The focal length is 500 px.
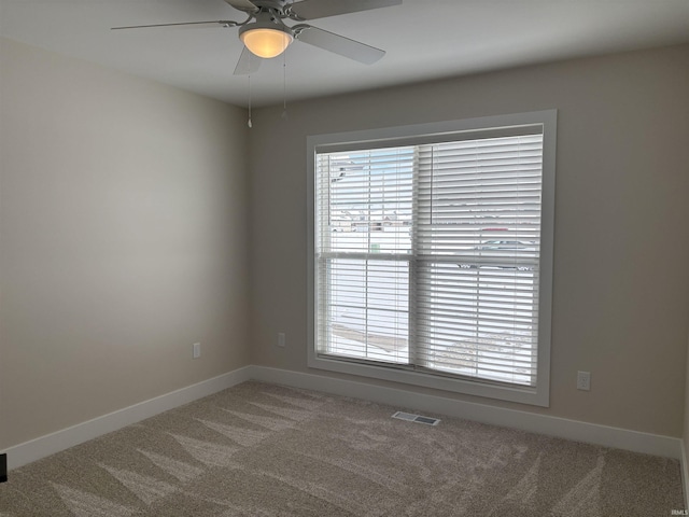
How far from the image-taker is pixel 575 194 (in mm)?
3289

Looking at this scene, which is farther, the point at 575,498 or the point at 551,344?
the point at 551,344

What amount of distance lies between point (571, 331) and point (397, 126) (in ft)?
6.37

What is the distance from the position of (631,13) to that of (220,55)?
7.58 feet

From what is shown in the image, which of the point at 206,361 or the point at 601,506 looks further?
the point at 206,361

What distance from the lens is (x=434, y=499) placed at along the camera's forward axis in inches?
103

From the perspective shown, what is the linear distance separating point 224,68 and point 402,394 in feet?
9.03

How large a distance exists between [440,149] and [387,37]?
115 cm

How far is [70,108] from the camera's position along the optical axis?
3213 millimetres

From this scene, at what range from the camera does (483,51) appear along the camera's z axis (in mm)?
3076

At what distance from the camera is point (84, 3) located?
7.95 ft

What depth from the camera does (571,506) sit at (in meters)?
2.55

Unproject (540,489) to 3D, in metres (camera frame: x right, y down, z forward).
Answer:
(1.06, 1.25, 2.72)

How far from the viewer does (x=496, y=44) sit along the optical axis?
2.96 metres

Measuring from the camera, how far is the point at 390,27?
2.71m

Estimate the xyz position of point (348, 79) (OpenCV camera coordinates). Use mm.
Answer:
(28, -1312, 3680)

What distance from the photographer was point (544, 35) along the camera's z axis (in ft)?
9.23

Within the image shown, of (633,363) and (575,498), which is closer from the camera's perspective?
(575,498)

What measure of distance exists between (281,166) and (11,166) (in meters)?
2.11

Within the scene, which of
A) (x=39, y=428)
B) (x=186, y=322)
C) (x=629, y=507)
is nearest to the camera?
(x=629, y=507)

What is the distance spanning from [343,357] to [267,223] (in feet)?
4.56

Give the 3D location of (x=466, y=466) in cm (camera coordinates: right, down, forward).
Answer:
(72, 123, 298)

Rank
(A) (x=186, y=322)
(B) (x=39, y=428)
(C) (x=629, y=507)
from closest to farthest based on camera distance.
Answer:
(C) (x=629, y=507) < (B) (x=39, y=428) < (A) (x=186, y=322)
